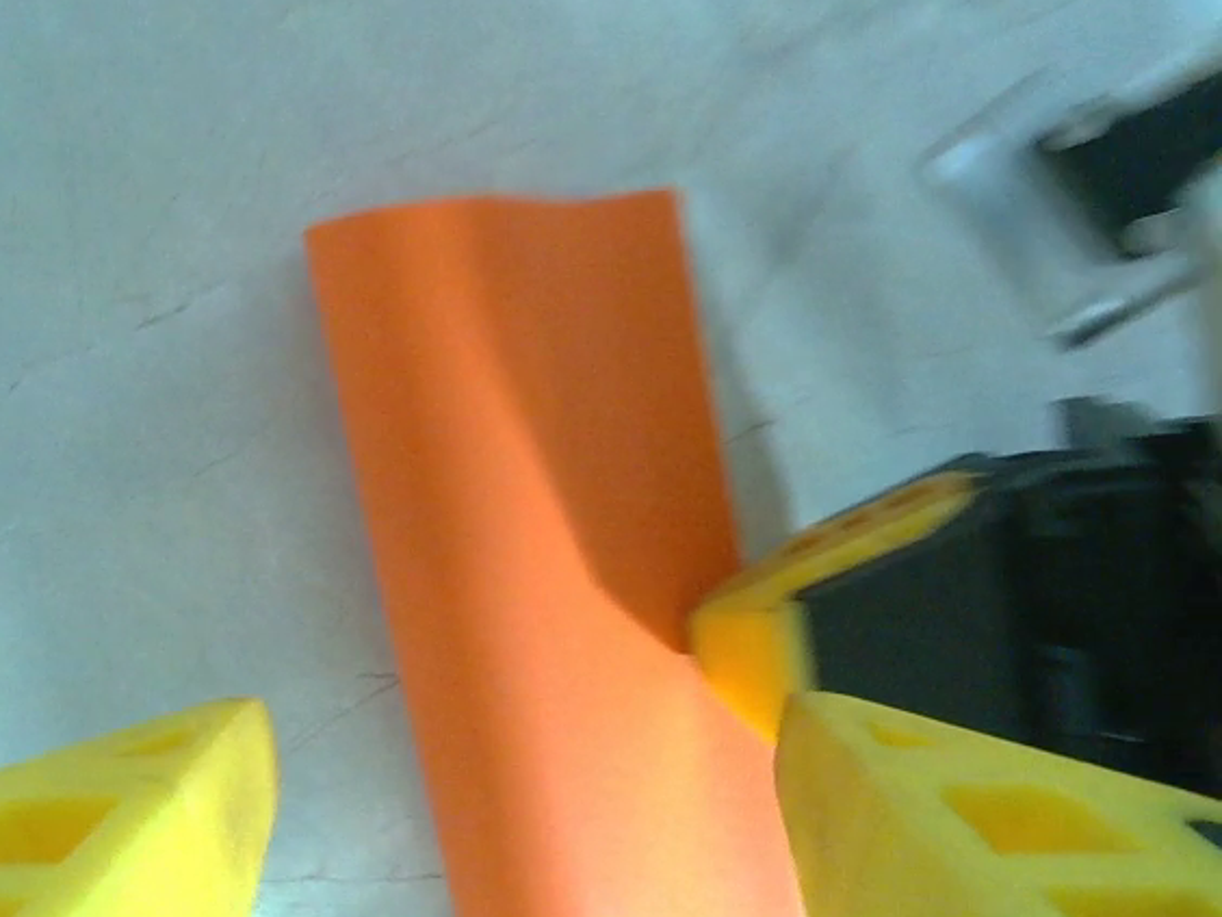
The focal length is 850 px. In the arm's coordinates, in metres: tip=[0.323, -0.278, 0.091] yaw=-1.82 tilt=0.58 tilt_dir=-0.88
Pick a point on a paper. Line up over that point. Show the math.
Paper: at (510, 484)
Spot straight below the gripper: (381, 607)
Gap right in the image ~ 0.024 m
Gap up in the image ~ 0.023 m
Image right, in the arm's axes = (cos(yaw), sin(yaw)) = (cos(-1.82), sin(-1.82)) = (-0.247, -0.969)
Image up, in the arm's axes = (-sin(yaw), cos(yaw)) = (0.969, -0.247)
Move = gap right * image right + gap up * image up = 0.024 * (-0.247, -0.969) + 0.023 * (0.969, -0.247) = (0.016, -0.029) m
New position = tip + move = (0.323, -0.278) + (0.016, -0.029) = (0.339, -0.307) m
Distance to move = sqrt(0.016**2 + (-0.029)**2) = 0.033 m
Lined up already (within 0.02 m)? 0.033 >= 0.02, so no
